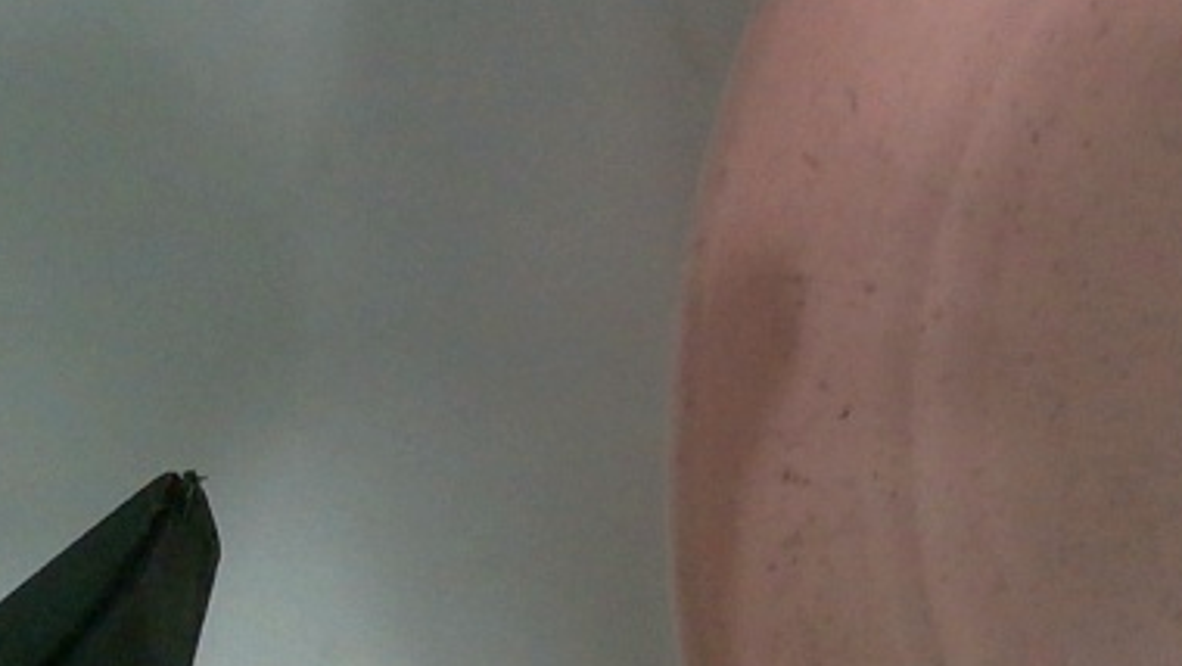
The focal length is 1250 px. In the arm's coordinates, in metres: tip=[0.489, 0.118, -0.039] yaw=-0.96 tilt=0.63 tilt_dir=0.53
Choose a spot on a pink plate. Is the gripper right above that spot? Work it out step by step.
Pink plate: pixel (1146, 166)
Spot straight below the gripper: (630, 445)
Error right in the image ≈ 0.059 m
Error up in the image ≈ 0.033 m
Image right, in the arm's axes = (cos(yaw), sin(yaw)) = (cos(-0.96), sin(-0.96)) = (0.574, -0.819)
Image up, in the arm's axes = (-sin(yaw), cos(yaw)) = (0.819, 0.574)
Move = error right * image right + error up * image up = 0.059 * (0.574, -0.819) + 0.033 * (0.819, 0.574) = (0.061, -0.029) m
New position = tip + move = (0.489, 0.118) + (0.061, -0.029) = (0.550, 0.089) m
Distance to move = sqrt(0.061^2 + (-0.029)^2) = 0.068 m
Lined up (within 0.02 m)? 0.068 >= 0.02, so no
